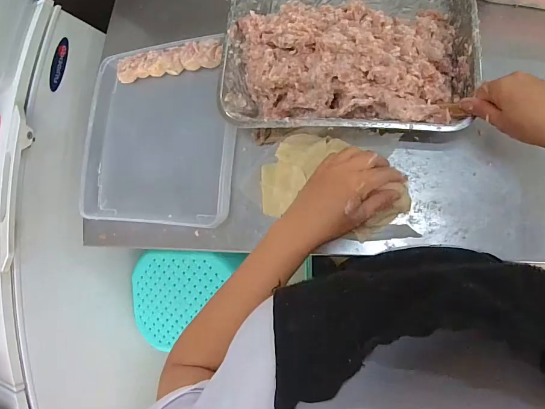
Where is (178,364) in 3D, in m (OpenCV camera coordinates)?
(-0.103, 0.163, 0.354)

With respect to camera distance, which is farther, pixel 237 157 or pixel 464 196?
pixel 237 157

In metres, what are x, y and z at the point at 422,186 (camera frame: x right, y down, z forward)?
(0.198, -0.027, 0.465)

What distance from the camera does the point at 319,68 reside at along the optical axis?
0.437m

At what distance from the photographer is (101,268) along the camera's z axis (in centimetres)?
92.3

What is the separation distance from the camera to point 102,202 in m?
0.636

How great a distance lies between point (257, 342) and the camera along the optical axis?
0.246 meters

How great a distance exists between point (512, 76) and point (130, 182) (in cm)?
59.2

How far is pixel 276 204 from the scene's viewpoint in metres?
0.521

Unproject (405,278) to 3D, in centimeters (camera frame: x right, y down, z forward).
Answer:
(9.9, 5.4, 25.9)

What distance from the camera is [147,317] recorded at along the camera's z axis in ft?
2.909

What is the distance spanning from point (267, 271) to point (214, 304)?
0.071 metres

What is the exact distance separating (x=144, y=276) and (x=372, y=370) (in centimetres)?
79.6

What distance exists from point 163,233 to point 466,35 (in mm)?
536

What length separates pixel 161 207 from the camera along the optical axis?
23.70 inches

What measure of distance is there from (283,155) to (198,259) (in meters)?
0.421

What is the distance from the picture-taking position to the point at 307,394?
19.2 cm

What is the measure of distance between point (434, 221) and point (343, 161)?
0.160 meters

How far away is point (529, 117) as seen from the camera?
279 millimetres
